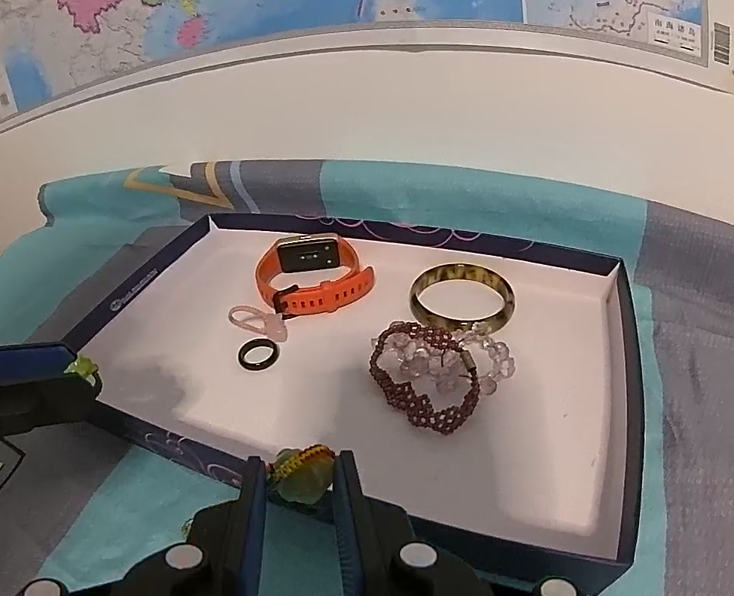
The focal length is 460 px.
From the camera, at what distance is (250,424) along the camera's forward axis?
210 millimetres

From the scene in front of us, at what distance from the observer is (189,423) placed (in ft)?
0.694

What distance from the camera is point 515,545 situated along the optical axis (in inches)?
4.93

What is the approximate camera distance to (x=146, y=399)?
0.226 m

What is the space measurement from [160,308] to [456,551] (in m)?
0.240

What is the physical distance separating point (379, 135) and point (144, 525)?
314mm

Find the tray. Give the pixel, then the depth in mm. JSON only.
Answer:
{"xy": [622, 408], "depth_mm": 183}

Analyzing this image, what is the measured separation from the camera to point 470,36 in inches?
11.17

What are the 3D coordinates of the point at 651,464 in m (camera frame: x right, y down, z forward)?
(0.133, 0.069, 0.172)

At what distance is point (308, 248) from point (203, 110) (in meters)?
0.207

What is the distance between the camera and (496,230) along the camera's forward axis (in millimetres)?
334

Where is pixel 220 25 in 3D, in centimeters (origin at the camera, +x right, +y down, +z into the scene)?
(-11.5, -24.1, 33.6)

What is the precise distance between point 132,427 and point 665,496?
0.808ft

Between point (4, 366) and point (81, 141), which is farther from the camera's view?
point (81, 141)

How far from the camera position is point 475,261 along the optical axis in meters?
0.284

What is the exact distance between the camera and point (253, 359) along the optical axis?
24.5 cm

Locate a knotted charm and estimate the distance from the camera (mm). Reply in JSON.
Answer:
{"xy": [303, 476], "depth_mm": 114}

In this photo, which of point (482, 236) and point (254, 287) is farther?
point (254, 287)

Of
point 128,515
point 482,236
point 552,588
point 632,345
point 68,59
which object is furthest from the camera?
point 68,59
